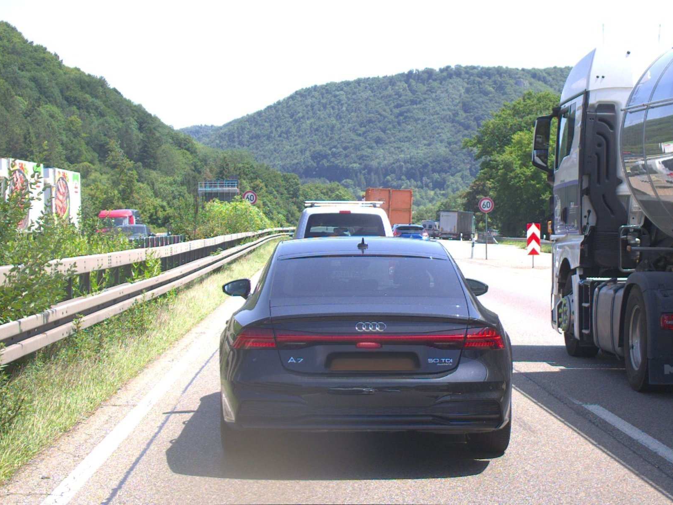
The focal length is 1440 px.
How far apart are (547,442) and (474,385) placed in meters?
1.74

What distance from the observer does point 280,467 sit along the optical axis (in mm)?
8812

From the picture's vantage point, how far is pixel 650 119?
13785 mm

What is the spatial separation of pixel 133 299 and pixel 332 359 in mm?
9703

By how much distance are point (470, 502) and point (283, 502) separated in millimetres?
1003

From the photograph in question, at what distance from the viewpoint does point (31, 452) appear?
8928 millimetres

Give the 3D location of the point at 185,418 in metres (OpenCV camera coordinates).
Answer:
(-1.16, 1.26, 11.02)

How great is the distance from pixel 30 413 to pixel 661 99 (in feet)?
22.9

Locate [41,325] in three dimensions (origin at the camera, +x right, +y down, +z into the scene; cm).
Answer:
(-242, 59, 1182)

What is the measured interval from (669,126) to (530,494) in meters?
5.77

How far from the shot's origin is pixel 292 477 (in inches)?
334

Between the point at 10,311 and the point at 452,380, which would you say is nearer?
the point at 452,380

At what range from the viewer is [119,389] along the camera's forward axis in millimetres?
12510

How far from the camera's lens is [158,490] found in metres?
8.11

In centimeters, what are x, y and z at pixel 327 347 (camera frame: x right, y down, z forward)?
(-5, 54, 835)

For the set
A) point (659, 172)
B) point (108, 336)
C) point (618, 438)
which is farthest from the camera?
point (108, 336)

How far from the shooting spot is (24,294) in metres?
11.5

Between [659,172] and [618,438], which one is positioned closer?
[618,438]

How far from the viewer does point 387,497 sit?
7908 mm

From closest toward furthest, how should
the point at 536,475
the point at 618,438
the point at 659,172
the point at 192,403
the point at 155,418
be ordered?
1. the point at 536,475
2. the point at 618,438
3. the point at 155,418
4. the point at 192,403
5. the point at 659,172

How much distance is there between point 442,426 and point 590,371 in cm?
672

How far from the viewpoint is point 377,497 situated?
7844 millimetres
